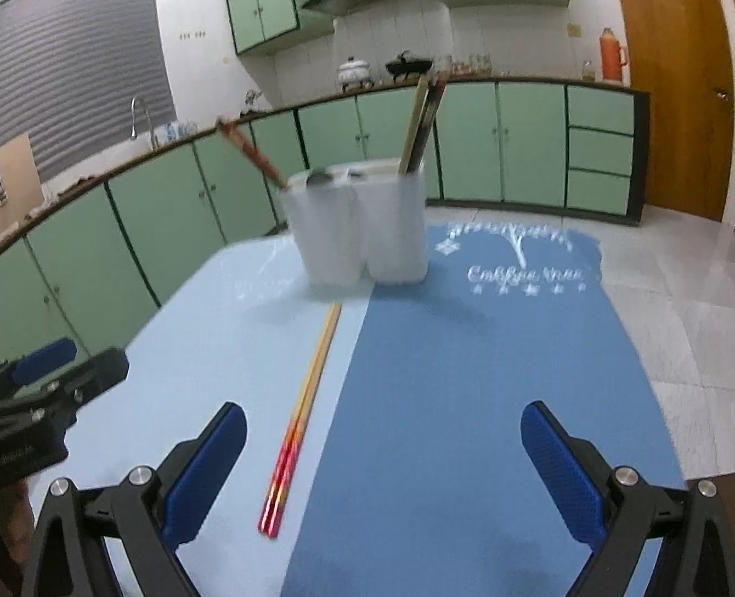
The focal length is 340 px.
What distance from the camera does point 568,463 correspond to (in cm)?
6.9

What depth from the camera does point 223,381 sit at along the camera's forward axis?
0.29m

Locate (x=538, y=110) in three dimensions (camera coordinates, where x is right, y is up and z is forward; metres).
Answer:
(0.860, 0.979, 1.368)

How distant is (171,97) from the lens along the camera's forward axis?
5.463 feet

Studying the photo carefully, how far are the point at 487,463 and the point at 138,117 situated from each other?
91.36 inches

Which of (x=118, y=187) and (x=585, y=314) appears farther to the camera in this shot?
(x=118, y=187)

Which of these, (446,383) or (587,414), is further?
(446,383)

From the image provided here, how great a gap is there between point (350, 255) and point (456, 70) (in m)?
1.83

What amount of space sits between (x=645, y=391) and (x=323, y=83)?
2860mm

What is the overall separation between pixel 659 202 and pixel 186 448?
2.72 m

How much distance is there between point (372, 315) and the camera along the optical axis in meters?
0.33

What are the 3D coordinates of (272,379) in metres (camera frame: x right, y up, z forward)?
(-0.083, -0.070, 0.279)

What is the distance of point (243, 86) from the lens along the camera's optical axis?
2152 millimetres

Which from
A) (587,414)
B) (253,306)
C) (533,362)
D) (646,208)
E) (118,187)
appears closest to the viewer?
(587,414)

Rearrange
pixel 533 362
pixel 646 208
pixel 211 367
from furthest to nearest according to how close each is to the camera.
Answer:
pixel 646 208 → pixel 211 367 → pixel 533 362

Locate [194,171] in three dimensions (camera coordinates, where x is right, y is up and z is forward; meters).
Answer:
(-0.860, 0.634, 1.431)

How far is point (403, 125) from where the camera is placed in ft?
5.82

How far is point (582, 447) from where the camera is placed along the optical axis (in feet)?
0.24

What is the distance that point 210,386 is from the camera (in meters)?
0.28

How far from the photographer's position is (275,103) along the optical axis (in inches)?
97.54

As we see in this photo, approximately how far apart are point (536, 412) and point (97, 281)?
1580 mm

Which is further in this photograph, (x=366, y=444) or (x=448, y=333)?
(x=448, y=333)

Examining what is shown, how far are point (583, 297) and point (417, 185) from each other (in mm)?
202
